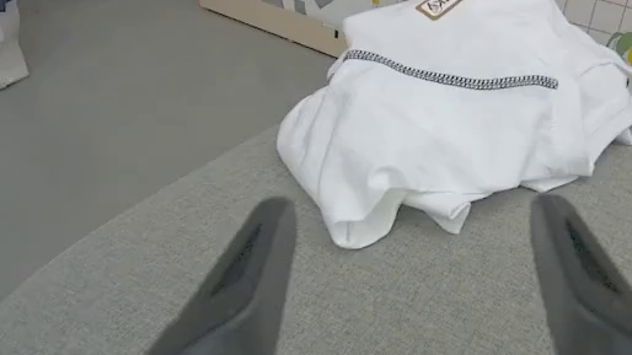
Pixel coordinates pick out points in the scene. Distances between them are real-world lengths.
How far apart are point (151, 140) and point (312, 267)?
86.5 cm

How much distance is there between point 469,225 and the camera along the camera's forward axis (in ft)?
1.08

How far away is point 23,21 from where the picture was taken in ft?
5.10

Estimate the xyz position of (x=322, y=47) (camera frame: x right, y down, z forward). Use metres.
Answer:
(0.019, -0.304, 1.404)

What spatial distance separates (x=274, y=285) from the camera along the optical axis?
98 millimetres

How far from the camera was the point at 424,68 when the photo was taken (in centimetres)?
36.3

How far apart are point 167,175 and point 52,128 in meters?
0.28

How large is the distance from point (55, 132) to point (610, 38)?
3.247 feet

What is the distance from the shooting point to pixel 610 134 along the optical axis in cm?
36.0

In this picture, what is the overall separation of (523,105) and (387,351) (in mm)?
166

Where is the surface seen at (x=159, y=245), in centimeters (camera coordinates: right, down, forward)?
(-8.6, 3.8, 35.0)

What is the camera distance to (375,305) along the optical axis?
29.1cm

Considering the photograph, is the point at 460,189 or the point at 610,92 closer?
the point at 460,189

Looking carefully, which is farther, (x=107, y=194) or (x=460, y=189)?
(x=107, y=194)

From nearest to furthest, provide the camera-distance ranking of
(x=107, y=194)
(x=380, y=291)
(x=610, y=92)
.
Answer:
(x=380, y=291), (x=610, y=92), (x=107, y=194)

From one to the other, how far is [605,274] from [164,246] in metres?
0.29

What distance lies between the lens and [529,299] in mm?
284

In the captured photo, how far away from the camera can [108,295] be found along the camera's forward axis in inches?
12.81

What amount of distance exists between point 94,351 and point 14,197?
78.1 centimetres

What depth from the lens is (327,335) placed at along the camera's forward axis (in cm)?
28.1

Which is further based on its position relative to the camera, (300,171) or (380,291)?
(300,171)

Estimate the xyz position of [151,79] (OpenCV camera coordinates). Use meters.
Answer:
(-0.341, -0.209, 1.319)

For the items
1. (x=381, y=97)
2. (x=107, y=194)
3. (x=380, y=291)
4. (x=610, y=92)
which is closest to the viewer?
(x=380, y=291)
